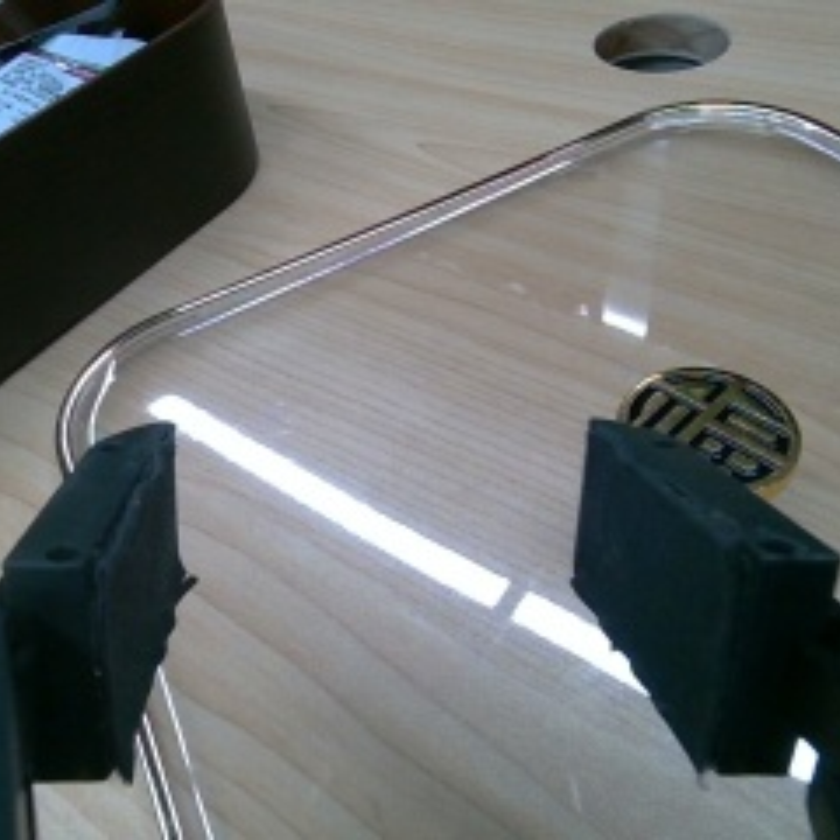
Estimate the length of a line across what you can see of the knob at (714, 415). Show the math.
Physical size: about 3.1 cm
Edges: (646, 379), (797, 459)
Apparent size = sqrt((797 - 646)^2 + (459 - 379)^2) = 171 px
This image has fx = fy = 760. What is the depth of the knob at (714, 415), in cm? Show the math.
Depth = focal length * physical size / apparent size = 760 * 3.1 / 171 = 13.8 cm
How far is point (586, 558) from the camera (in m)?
0.101
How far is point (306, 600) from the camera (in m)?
0.170
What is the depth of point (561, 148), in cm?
26.4
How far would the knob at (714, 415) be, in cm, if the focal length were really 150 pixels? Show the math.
Depth = focal length * physical size / apparent size = 150 * 3.1 / 171 = 2.7 cm
